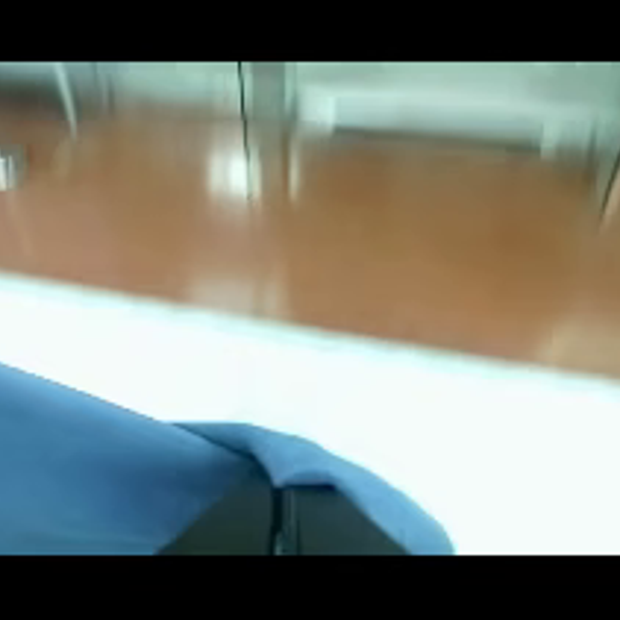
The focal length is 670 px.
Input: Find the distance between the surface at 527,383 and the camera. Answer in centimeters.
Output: around 89.9 centimeters
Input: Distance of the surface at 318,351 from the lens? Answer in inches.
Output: around 37.7 inches
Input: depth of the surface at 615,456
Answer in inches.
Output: around 31.8 inches
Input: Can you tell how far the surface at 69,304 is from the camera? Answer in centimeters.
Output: around 104.2 centimeters
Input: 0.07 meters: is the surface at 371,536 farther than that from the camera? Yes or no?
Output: yes
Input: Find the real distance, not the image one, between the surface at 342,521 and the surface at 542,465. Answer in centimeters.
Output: around 71.8 centimeters
